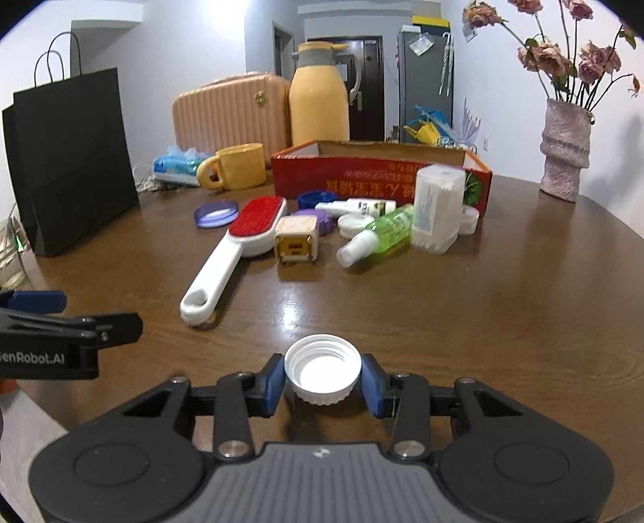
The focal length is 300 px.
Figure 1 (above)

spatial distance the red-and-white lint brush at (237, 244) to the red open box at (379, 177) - 227 millimeters
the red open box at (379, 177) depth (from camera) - 395 millimeters
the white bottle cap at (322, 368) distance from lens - 144 millimeters
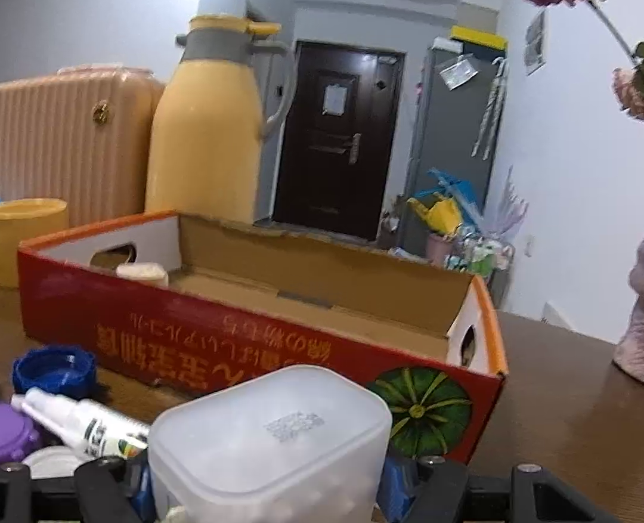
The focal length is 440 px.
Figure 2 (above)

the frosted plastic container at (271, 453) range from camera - 88 millimeters
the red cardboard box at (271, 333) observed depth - 221 millimeters
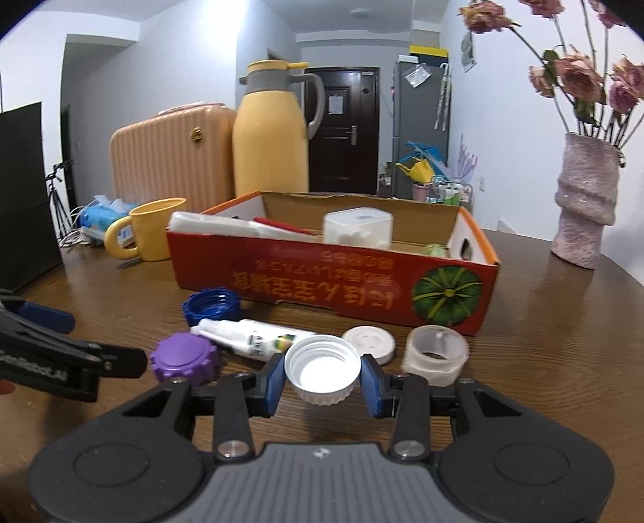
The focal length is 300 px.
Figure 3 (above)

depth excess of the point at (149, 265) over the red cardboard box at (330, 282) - 127 millimeters
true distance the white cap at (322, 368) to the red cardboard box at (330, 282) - 124 millimeters
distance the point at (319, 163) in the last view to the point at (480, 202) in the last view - 3342 millimeters
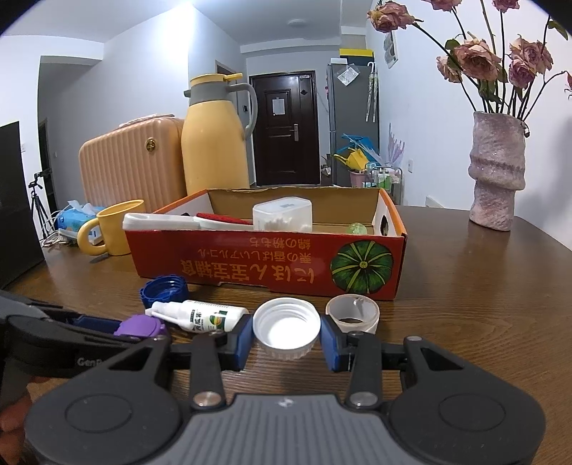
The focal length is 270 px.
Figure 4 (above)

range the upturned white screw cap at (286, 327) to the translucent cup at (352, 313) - 103 millimeters
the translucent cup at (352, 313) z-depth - 227 millimeters
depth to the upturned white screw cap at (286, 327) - 142 millimeters
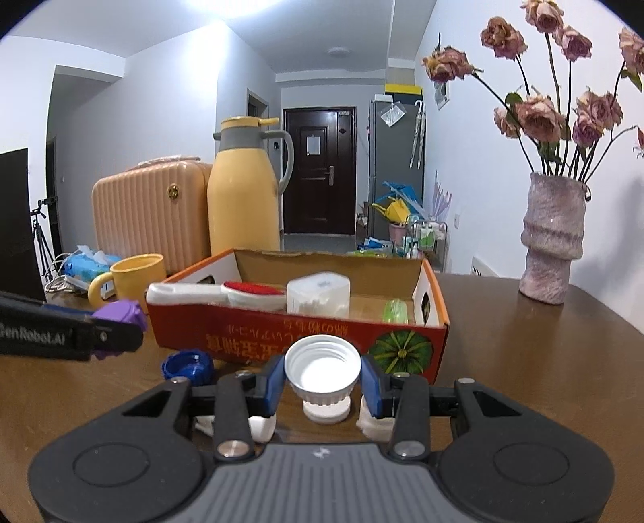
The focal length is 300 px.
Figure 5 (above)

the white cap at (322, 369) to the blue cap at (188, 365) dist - 203 millimeters
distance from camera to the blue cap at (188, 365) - 285 millimeters
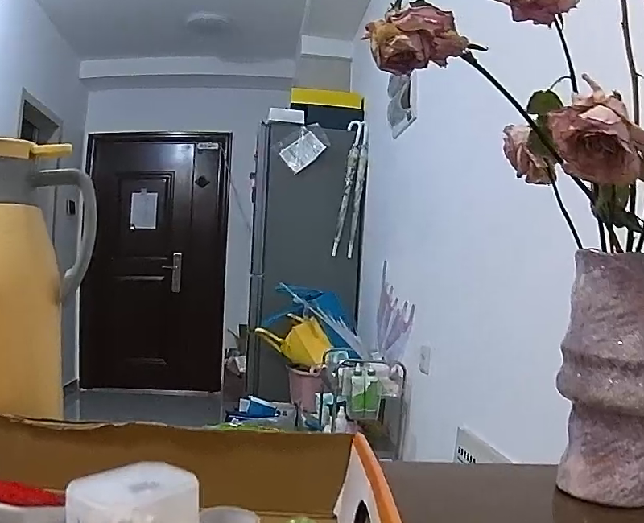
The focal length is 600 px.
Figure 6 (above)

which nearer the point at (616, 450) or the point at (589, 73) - the point at (616, 450)
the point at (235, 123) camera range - 4776 millimeters
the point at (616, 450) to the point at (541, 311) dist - 701 millimeters
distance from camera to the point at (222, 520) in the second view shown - 74 millimeters
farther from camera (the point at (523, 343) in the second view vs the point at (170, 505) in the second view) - the point at (523, 343) in the second view
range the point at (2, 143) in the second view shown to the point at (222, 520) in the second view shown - 663 millimeters
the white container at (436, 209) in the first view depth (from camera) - 271 millimeters
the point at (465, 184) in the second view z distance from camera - 2514 millimeters
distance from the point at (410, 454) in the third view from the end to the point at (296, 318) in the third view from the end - 112 millimeters
